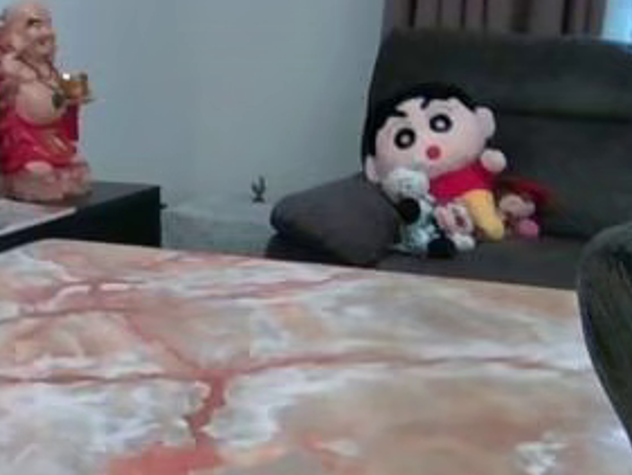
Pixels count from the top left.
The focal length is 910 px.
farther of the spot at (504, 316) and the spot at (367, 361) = the spot at (504, 316)
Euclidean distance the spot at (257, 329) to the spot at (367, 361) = 9.2cm
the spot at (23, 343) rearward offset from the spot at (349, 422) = 10.6cm
